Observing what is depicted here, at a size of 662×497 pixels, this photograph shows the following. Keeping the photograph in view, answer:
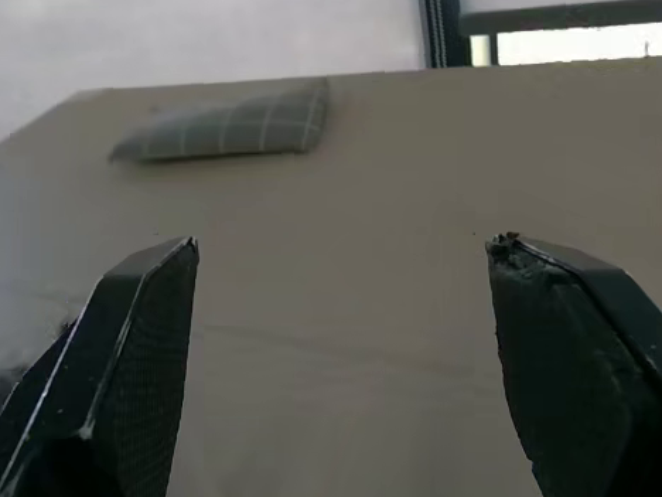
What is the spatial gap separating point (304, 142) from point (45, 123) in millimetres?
413

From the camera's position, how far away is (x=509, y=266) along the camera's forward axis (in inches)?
3.69

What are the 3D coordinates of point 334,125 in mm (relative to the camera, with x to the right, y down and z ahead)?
(3, -115, 517)

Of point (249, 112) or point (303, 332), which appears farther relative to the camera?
point (249, 112)

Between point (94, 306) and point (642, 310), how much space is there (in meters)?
0.068

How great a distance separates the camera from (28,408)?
60mm

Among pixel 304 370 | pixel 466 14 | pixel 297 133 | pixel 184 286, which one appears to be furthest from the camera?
pixel 466 14

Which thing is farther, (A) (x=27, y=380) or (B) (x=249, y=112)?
(B) (x=249, y=112)

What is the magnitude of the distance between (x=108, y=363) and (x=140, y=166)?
50.1 cm

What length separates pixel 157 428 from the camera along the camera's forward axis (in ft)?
0.245

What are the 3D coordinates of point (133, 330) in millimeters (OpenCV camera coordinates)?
(-24, 10, 66)

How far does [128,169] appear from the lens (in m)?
0.527

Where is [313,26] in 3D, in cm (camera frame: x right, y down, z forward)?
(-2.5, -32.1, 78.8)

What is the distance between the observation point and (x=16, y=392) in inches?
2.46

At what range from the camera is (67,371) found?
0.061 metres

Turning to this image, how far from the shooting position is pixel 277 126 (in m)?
0.491

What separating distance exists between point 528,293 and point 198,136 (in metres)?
0.464

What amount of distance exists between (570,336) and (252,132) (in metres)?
0.451

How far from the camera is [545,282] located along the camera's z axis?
3.15 inches

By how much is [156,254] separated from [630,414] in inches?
2.58

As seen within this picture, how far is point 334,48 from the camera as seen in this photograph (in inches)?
31.33

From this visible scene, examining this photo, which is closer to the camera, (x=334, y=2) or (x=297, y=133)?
(x=297, y=133)

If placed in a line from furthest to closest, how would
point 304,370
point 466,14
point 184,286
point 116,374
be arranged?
1. point 466,14
2. point 304,370
3. point 184,286
4. point 116,374
